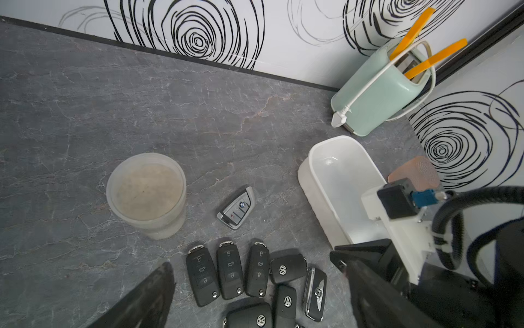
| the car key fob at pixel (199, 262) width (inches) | 1.3 |
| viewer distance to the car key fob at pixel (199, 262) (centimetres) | 25.1 |
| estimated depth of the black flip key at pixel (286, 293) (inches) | 10.9 |
